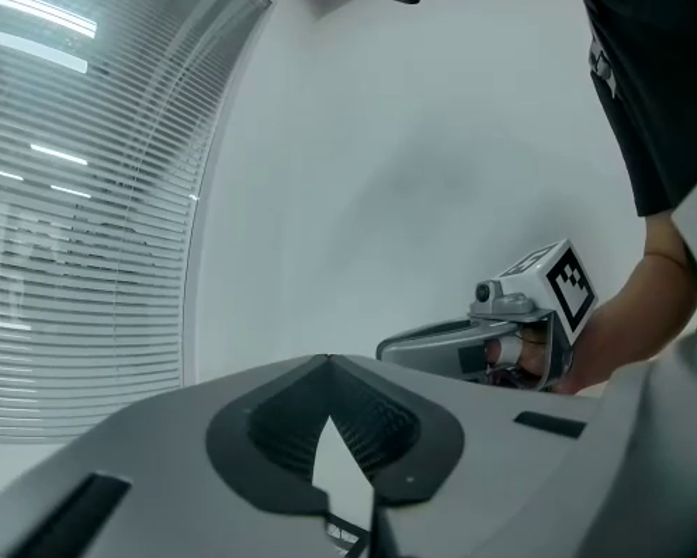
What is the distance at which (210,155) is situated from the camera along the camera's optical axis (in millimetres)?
457

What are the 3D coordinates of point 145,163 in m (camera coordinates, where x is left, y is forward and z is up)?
(0.474, 0.324, 0.255)

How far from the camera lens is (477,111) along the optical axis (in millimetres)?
421

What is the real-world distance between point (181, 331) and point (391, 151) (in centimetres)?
74.9

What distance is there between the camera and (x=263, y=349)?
2.154 feet

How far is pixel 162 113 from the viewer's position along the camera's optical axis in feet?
1.056

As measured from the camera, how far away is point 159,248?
38.7 centimetres

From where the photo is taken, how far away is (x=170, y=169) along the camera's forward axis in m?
0.380

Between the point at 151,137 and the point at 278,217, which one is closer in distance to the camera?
the point at 151,137

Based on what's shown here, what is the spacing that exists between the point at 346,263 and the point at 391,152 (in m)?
0.353

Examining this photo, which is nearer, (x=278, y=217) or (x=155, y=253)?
(x=155, y=253)

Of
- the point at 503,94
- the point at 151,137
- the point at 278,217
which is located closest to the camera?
the point at 151,137

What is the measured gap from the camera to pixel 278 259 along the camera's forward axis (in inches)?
27.67

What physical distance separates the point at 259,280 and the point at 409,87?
79.5 cm

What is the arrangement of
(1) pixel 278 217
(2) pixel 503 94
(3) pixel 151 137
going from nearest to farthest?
(3) pixel 151 137
(2) pixel 503 94
(1) pixel 278 217

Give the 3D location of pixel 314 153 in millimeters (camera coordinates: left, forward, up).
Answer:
(122, 676, 451)

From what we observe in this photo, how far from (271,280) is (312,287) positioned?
5.76 inches

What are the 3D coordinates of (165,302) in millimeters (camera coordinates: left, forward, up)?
(431, 406, -69)

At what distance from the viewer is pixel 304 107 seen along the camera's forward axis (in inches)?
28.19

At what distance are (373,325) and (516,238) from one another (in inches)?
16.03

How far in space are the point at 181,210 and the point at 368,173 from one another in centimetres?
52.5

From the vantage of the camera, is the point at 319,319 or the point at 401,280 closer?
the point at 401,280

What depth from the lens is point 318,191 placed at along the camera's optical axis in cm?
65.9
